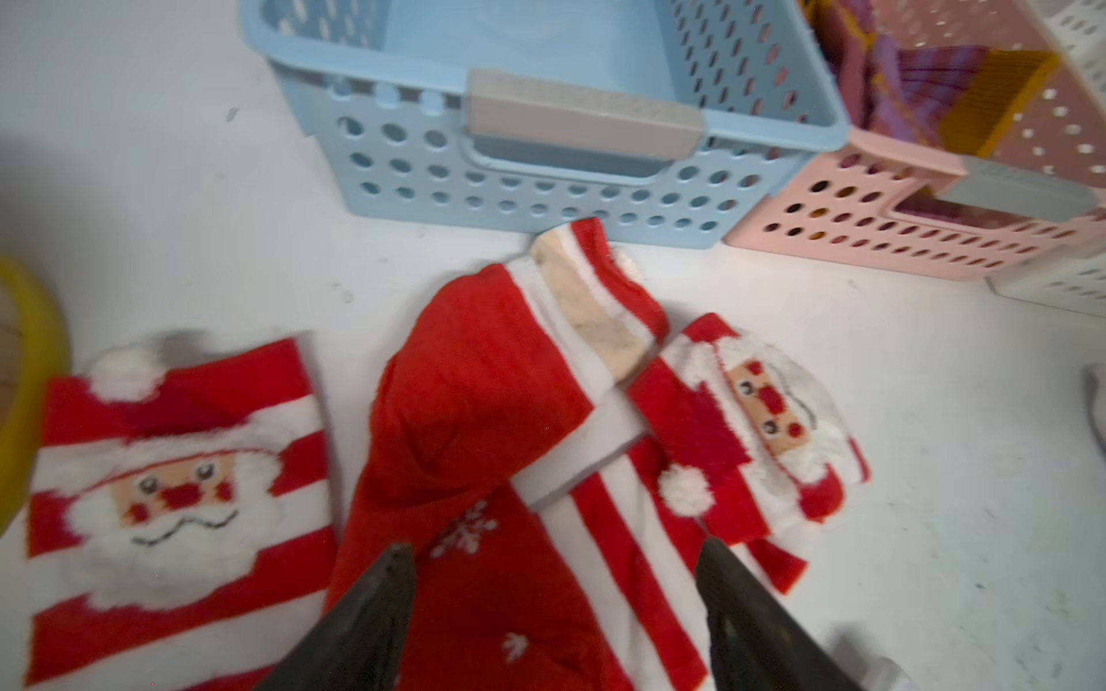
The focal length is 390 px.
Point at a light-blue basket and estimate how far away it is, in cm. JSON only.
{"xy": [378, 65], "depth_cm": 11.3}
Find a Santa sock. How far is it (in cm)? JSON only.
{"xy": [182, 548], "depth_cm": 12.3}
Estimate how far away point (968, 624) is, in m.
0.175
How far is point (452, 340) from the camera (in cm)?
15.7
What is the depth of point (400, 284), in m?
0.180
